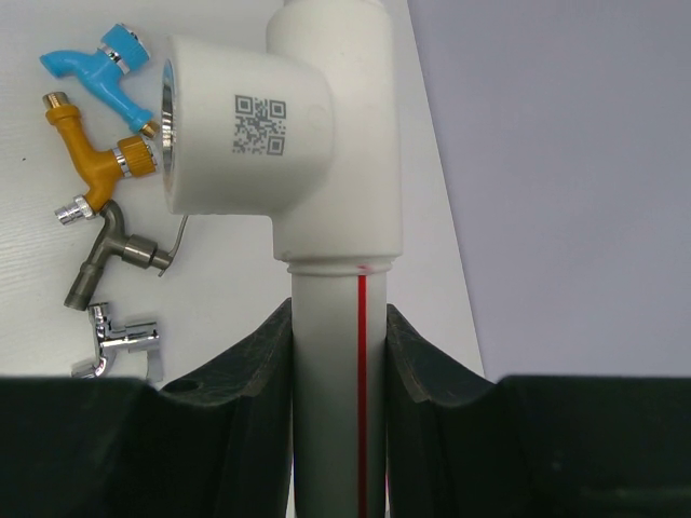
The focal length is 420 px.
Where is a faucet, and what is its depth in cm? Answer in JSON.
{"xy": [121, 54], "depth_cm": 39.2}
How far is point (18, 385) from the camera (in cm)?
3.4
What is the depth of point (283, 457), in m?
0.095
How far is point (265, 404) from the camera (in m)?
0.074
